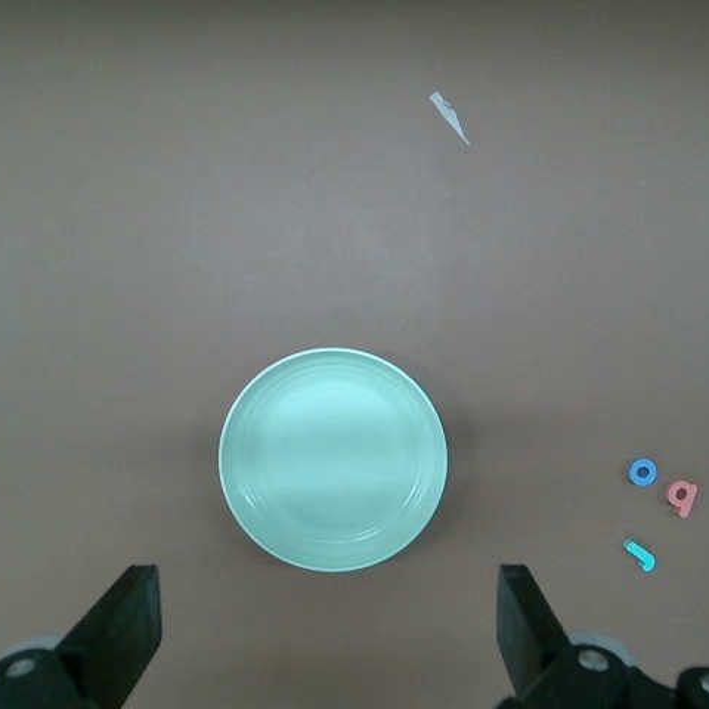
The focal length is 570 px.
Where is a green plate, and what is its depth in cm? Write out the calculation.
Pixel: (334, 449)
Edge pixels: (219, 460), (446, 460)
Span in the image = 446 - 219 = 227 px
True span ~ 19.7 cm
Depth = focal length * true span / span in the image = 570 * 19.7 / 227 = 49.5 cm
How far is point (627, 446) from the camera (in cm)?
52.4
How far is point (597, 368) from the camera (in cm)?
51.8
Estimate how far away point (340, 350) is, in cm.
48.8
